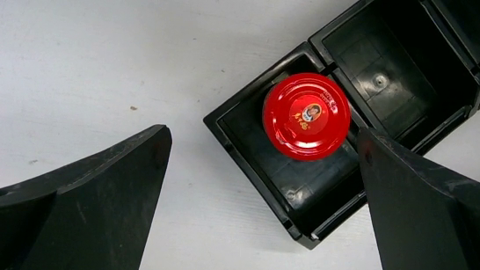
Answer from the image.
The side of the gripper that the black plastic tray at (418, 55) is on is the right.
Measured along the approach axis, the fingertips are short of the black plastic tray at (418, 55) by 0.20 meters.
